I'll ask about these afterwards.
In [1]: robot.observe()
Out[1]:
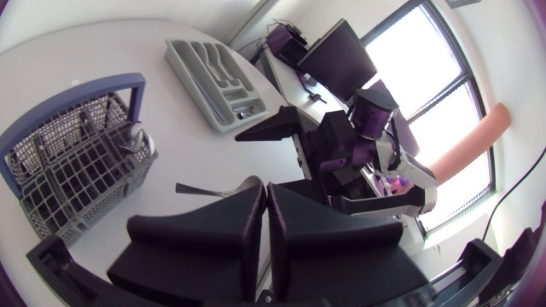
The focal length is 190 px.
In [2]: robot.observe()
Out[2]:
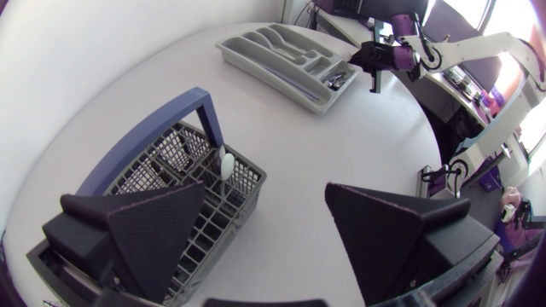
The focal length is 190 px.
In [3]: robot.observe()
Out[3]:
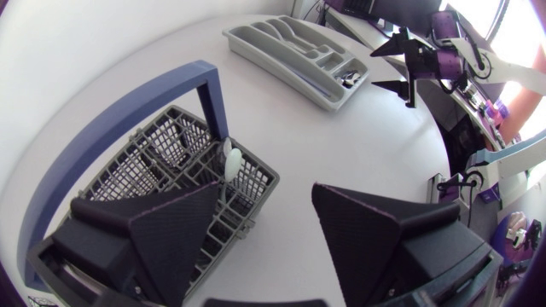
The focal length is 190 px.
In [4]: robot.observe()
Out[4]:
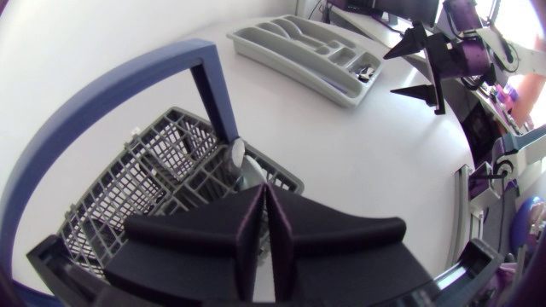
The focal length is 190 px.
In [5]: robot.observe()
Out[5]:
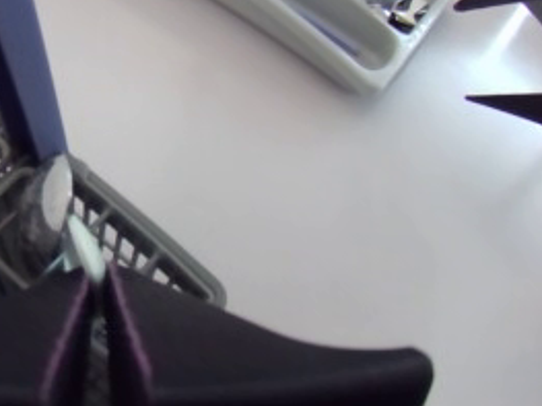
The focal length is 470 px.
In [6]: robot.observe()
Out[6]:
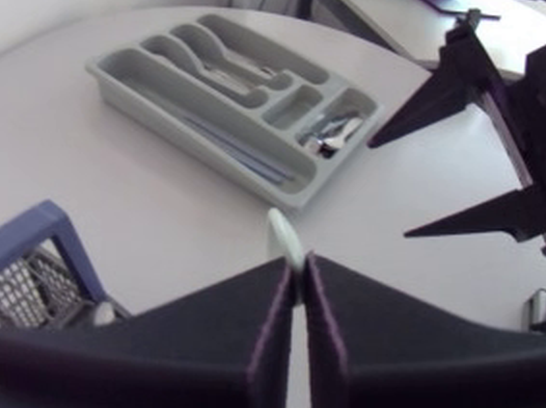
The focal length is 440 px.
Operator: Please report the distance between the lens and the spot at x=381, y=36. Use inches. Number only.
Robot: 38.7
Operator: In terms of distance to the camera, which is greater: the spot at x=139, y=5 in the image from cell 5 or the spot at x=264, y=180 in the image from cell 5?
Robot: spot at x=139, y=5 in the image from cell 5
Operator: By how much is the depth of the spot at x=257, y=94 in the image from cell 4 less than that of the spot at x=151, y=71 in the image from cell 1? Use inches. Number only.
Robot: 3.7
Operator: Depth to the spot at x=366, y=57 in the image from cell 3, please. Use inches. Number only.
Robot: 24.7
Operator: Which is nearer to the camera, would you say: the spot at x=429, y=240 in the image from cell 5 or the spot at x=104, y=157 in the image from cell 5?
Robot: spot at x=104, y=157 in the image from cell 5
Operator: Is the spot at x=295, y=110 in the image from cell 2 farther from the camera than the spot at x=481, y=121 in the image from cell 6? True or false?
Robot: false
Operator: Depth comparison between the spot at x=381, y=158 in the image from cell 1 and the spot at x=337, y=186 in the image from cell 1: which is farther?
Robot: spot at x=337, y=186 in the image from cell 1
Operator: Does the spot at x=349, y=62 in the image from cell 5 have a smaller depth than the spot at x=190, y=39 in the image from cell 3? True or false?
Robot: true
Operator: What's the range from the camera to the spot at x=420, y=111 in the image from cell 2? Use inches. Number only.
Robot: 20.9
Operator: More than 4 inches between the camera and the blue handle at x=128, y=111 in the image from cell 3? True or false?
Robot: false
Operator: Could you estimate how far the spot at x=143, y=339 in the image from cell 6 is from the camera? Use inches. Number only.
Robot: 2.0
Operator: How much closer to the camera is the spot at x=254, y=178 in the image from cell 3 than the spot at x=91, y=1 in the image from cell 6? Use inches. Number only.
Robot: 24.5
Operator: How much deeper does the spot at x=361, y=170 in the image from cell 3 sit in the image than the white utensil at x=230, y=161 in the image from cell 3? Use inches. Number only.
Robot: 7.2
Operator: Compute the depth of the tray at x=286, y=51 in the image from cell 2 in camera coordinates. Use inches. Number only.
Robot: 23.6
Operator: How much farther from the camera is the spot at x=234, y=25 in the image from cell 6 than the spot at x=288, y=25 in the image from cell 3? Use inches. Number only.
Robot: 4.7
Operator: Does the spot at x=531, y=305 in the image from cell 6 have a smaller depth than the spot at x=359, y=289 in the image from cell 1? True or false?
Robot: false
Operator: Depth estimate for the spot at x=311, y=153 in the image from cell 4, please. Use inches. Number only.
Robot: 11.6
